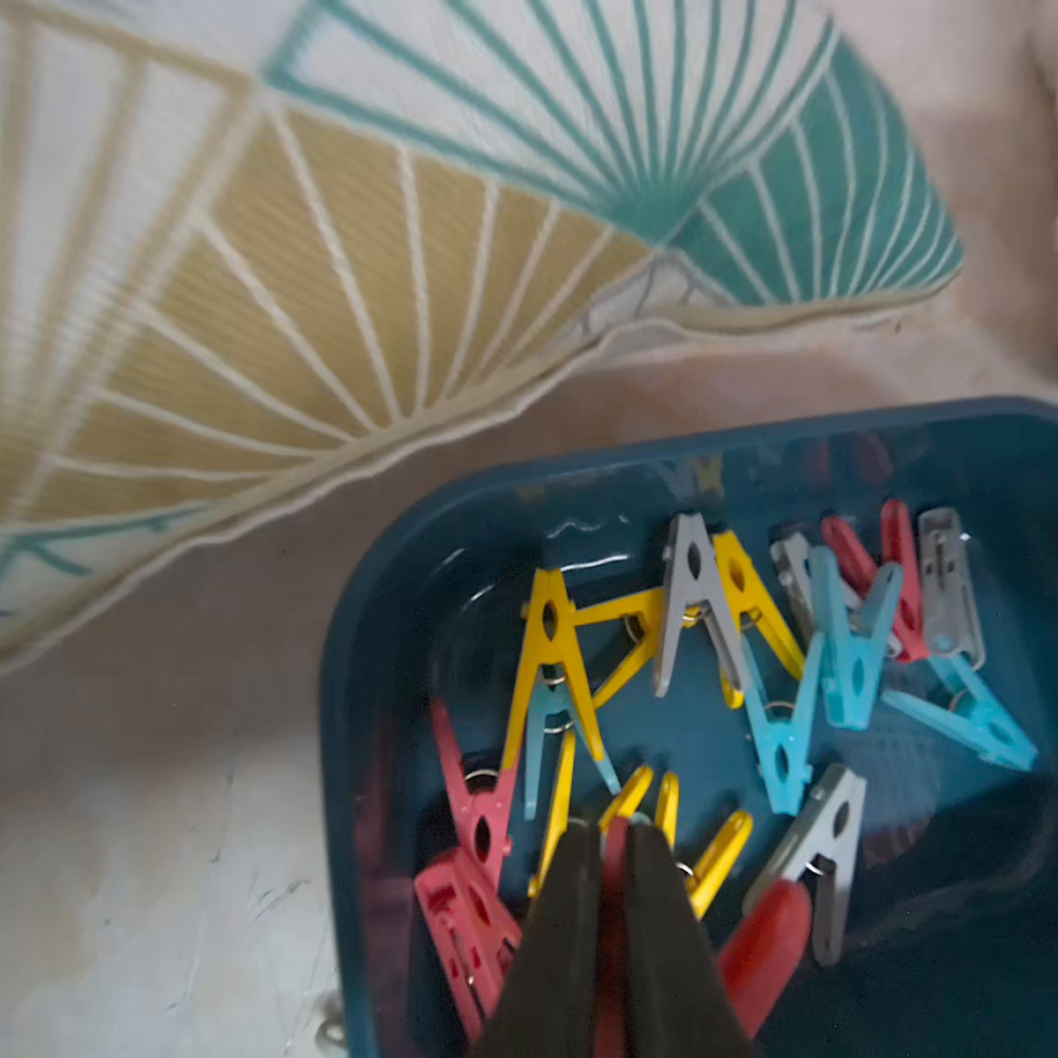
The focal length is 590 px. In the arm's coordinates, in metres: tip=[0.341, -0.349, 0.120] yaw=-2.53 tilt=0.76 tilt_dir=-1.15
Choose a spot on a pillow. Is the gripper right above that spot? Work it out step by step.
Pillow: pixel (177, 255)
Where the gripper would land: (605, 859)
Error right in the image ≈ -0.067 m
Error up in the image ≈ 0.082 m
Image right, in the arm's axes = (cos(yaw), sin(yaw)) = (cos(-2.53), sin(-2.53)) = (-0.819, -0.574)
Image up, in the arm's axes = (-sin(yaw), cos(yaw)) = (0.574, -0.819)
Move = error right * image right + error up * image up = -0.067 * (-0.819, -0.574) + 0.082 * (0.574, -0.819) = (0.102, -0.029) m
Goal = tip + move = (0.341, -0.349) + (0.102, -0.029) = (0.443, -0.378) m
Length of the move = sqrt(0.102^2 + (-0.029)^2) = 0.106 m
Lined up (within 0.02 m)? 0.106 >= 0.02, so no
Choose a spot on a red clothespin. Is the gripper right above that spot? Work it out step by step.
Red clothespin: pixel (477, 809)
Where the gripper would land: (605, 859)
Error right in the image ≈ -0.022 m
Error up in the image ≈ -0.007 m (measured parallel to the ground, though from here the point appears above the landing spot)
Image right, in the arm's axes = (cos(yaw), sin(yaw)) = (cos(-2.53), sin(-2.53)) = (-0.819, -0.574)
Image up, in the arm's axes = (-sin(yaw), cos(yaw)) = (0.574, -0.819)
Move = error right * image right + error up * image up = -0.022 * (-0.819, -0.574) + (-0.007) * (0.574, -0.819) = (0.014, 0.018) m
Goal = tip + move = (0.341, -0.349) + (0.014, 0.018) = (0.355, -0.331) m
Length of the move = sqrt(0.014^2 + 0.018^2) = 0.023 m
Lined up (within 0.02 m)? 0.023 >= 0.02, so no
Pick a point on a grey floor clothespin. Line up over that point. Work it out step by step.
Grey floor clothespin: pixel (818, 846)
Where the gripper would land: (605, 859)
Error right in the image ≈ 0.088 m
Error up in the image ≈ -0.020 m (measured parallel to the ground, though from here the point appears above the landing spot)
Image right, in the arm's axes = (cos(yaw), sin(yaw)) = (cos(-2.53), sin(-2.53)) = (-0.819, -0.574)
Image up, in the arm's axes = (-sin(yaw), cos(yaw)) = (0.574, -0.819)
Move = error right * image right + error up * image up = 0.088 * (-0.819, -0.574) + (-0.020) * (0.574, -0.819) = (-0.084, -0.034) m
Goal = tip + move = (0.341, -0.349) + (-0.084, -0.034) = (0.257, -0.383) m
Length of the move = sqrt((-0.084)^2 + (-0.034)^2) = 0.091 m
Lined up already (within 0.02 m)? 0.091 >= 0.02, so no
